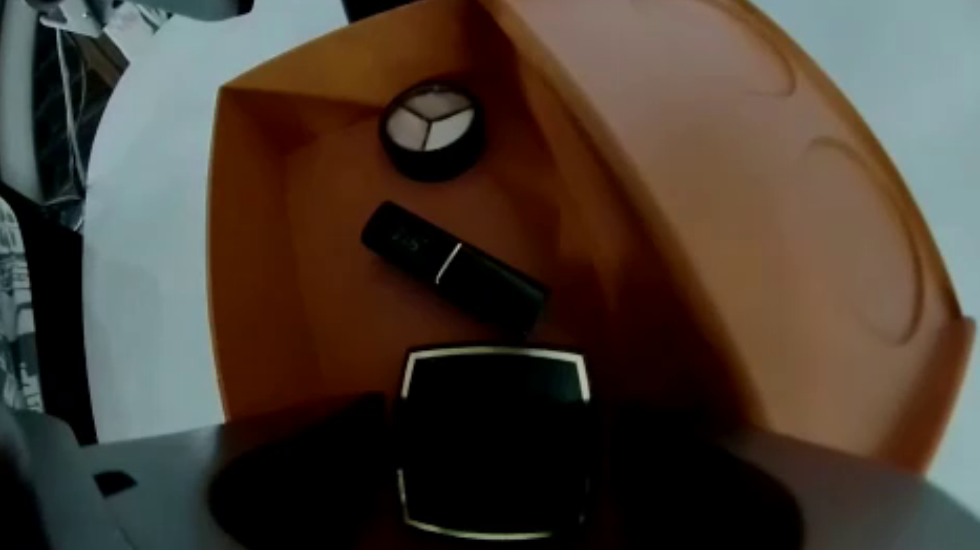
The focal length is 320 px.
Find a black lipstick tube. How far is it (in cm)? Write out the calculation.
Pixel: (454, 271)
Opposite edges: (439, 294), (466, 245)
Span in pixels = √((466 − 439)² + (294 − 245)²) = 56 px
Physical span ≈ 2.0 cm
Depth = focal length × physical span / span in pixels = 320 × 2.0 / 56 = 11.4 cm
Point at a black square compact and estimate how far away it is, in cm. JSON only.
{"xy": [494, 443], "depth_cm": 9.4}
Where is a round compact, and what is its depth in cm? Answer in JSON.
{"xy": [435, 129], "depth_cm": 13.8}
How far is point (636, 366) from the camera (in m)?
0.115
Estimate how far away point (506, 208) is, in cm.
14.1
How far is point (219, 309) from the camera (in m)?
0.075
